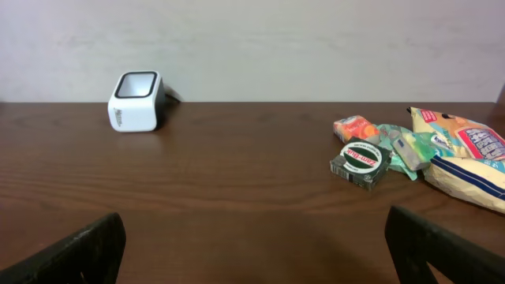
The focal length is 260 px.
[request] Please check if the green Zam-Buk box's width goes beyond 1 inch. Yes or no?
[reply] Yes
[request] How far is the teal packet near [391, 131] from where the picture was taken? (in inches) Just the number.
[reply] 16.7
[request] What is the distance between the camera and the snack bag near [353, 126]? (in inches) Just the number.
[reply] 17.2
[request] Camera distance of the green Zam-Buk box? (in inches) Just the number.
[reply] 14.1
